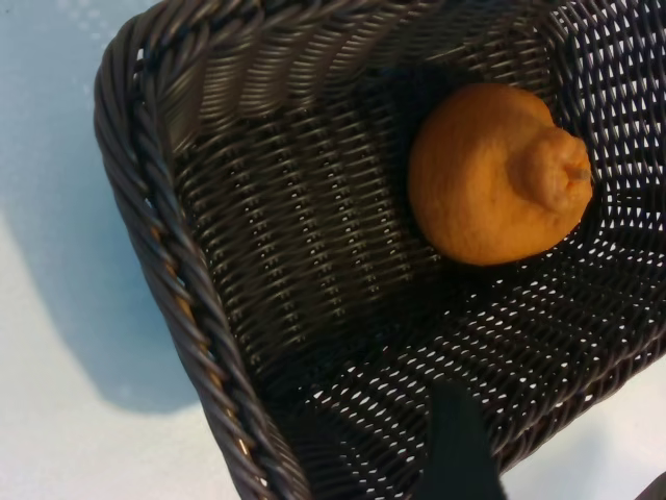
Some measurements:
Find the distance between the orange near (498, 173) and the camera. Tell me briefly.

Roughly 17.6cm.

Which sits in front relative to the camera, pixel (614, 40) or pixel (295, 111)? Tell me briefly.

It looks like pixel (295, 111) is nearer.

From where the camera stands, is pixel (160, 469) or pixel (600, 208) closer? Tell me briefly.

Pretty sure it's pixel (160, 469).

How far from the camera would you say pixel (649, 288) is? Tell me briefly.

The depth is 19.9cm.

